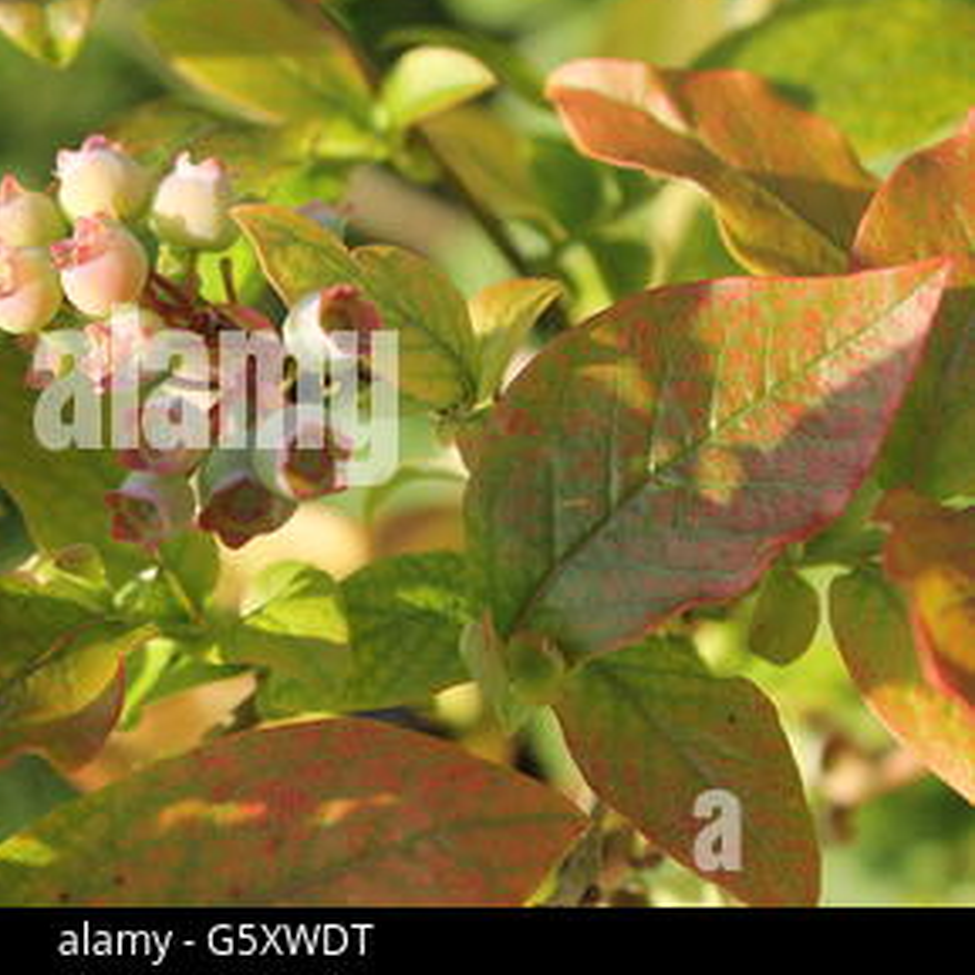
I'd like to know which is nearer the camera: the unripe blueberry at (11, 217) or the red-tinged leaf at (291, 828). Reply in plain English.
Should be the red-tinged leaf.

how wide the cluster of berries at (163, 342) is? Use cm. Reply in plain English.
3.5 centimetres or so.

